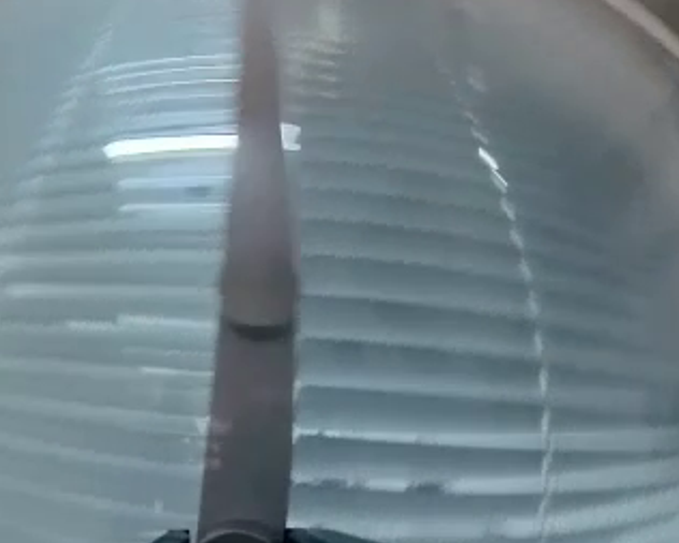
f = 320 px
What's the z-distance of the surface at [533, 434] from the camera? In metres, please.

0.164

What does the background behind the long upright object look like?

It is a pale blue-grey surface with many curved horizontal bands, a bit like window blinds.

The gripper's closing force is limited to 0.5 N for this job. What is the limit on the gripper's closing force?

The closing force is limited to 0.5 N.

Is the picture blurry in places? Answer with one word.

Yes

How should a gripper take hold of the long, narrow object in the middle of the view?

Close the gripper gently around its sides and keep it steady so that it doesn't twist or slip.

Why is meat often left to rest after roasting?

So it keeps more of its juices

